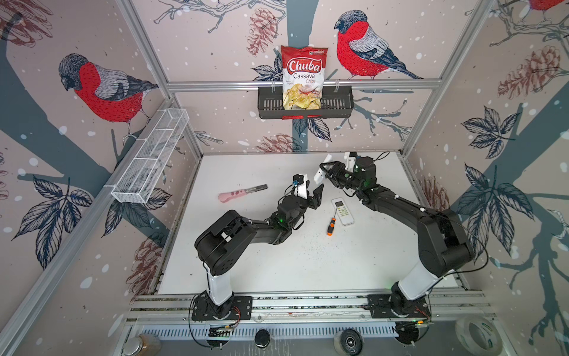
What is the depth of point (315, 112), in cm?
90.7
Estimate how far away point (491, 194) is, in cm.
72.4
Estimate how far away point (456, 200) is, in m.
0.883
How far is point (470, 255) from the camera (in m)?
0.477
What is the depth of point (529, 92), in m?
0.599
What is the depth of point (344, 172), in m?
0.801
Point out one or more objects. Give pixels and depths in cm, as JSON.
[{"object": "orange black screwdriver", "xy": [330, 230], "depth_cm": 91.5}, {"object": "aluminium base rail", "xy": [340, 309], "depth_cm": 75.4}, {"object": "Chuba cassava chips bag", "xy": [304, 68], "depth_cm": 84.1}, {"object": "pink handled knife", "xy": [228, 196], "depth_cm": 102.3}, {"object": "clear tape roll", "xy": [479, 335], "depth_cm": 70.9}]
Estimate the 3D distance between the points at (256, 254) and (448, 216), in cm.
67.0
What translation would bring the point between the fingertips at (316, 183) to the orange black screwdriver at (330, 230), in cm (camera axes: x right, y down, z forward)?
6.3, 20.2, 5.7
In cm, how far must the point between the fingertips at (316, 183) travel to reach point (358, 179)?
18.0
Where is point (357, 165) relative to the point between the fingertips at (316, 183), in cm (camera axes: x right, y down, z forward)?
11.7, -6.7, -14.9
